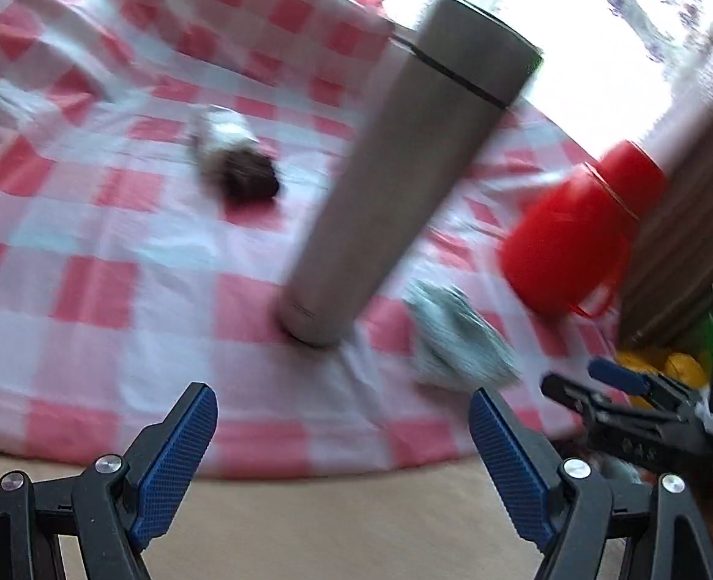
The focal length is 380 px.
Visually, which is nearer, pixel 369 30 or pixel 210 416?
pixel 210 416

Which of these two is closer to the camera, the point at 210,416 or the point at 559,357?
the point at 210,416

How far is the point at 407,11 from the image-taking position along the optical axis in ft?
1.78

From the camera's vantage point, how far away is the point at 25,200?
20.9cm

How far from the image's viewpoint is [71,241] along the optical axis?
8.42 inches

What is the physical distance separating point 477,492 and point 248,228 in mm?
271

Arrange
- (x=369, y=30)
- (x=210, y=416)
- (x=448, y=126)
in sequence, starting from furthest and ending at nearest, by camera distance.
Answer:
(x=369, y=30), (x=448, y=126), (x=210, y=416)

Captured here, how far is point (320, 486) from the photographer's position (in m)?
0.20

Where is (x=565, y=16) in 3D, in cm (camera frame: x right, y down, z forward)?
(45.5, -57.8, 55.5)

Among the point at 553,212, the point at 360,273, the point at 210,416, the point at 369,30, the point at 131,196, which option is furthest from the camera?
the point at 369,30

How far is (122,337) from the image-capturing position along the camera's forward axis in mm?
196

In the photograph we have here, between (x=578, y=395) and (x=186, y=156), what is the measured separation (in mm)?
379

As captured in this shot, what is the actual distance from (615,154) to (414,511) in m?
0.39

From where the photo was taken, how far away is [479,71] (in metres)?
0.12

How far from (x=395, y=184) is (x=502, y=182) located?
0.47 meters

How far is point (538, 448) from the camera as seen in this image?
0.256ft

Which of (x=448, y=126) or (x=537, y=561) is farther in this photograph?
(x=537, y=561)

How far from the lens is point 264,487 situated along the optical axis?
0.601ft

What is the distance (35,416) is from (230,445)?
0.379 ft

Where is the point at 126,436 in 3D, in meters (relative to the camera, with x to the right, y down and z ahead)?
(-0.121, 0.079, 0.163)

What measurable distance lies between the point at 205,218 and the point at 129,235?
6.5 centimetres

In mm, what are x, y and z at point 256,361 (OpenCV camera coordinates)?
(-63, 45, 229)

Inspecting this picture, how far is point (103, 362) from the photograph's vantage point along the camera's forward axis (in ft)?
0.59
